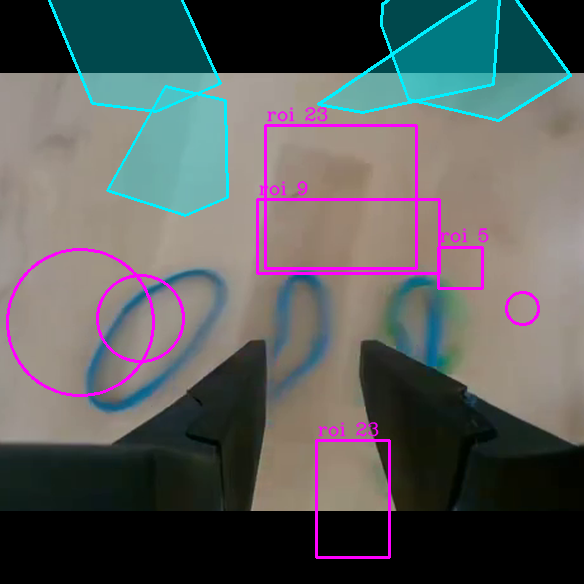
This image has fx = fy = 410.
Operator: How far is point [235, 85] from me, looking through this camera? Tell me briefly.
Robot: 208 millimetres or so.
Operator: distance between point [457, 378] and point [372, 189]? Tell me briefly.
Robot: ~108 millimetres
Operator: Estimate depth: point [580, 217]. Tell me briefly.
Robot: Roughly 248 millimetres.
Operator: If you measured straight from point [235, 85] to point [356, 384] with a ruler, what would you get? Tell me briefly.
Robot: Best guess: 162 millimetres.
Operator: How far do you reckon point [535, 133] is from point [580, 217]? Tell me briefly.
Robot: About 57 millimetres apart.
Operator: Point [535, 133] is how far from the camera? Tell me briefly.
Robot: Somewhere near 249 millimetres.
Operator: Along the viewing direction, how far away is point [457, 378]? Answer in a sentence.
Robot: The camera is 216 millimetres from point [457, 378].
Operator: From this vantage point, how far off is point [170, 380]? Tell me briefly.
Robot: Roughly 182 millimetres from the viewpoint.
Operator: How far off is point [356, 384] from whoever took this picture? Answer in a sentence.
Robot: It's about 202 millimetres away.
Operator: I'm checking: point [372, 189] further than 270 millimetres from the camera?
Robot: no
